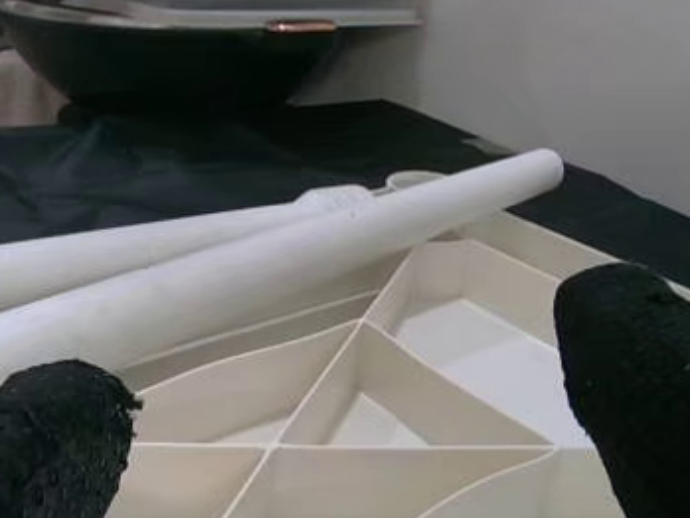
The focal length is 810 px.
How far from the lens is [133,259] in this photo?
1.132 feet

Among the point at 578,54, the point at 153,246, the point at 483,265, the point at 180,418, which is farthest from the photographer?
the point at 578,54

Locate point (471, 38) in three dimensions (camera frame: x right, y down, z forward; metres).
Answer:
(0.115, -0.198, 0.740)

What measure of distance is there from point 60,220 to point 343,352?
0.232 metres

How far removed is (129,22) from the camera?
0.654 metres

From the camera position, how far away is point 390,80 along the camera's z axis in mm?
826

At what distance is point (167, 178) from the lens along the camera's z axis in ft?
1.808

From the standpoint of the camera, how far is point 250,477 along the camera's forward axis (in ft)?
0.805

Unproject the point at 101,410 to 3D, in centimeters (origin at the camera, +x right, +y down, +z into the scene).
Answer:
(-2.9, 1.8, 9.2)

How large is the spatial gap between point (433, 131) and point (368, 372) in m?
0.449

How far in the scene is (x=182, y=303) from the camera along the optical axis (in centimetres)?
31.4

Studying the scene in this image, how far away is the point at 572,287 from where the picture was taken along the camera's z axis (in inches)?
4.17

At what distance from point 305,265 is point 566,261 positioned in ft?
0.521

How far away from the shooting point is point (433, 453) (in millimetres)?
252

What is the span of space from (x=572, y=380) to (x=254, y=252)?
0.828 feet

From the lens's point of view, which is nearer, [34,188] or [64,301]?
[64,301]

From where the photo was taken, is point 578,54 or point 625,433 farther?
point 578,54

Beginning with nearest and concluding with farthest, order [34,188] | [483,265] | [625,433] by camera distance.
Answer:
[625,433]
[483,265]
[34,188]

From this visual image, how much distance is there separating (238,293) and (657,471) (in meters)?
0.264

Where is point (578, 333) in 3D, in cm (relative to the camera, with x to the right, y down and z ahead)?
(2.9, 1.0, 10.1)

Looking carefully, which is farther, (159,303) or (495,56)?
(495,56)

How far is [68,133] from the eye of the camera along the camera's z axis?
0.642m

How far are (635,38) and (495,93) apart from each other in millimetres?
145
